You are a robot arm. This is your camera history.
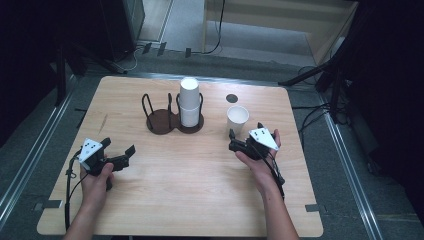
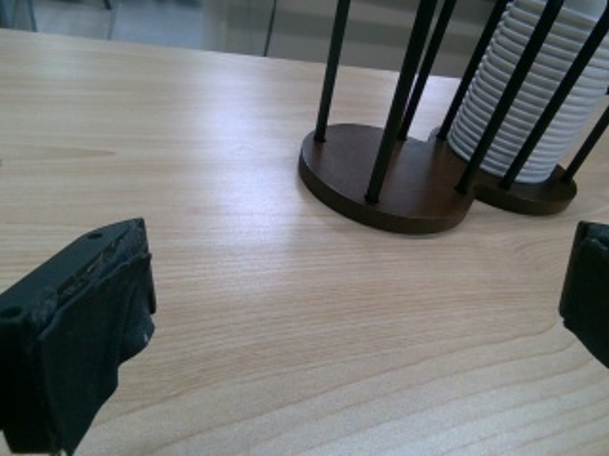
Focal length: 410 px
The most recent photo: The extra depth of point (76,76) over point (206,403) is 165 mm.
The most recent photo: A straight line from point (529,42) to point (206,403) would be 210 mm long.
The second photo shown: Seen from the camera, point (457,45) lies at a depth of 1699 mm.
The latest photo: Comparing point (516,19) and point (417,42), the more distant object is point (516,19).
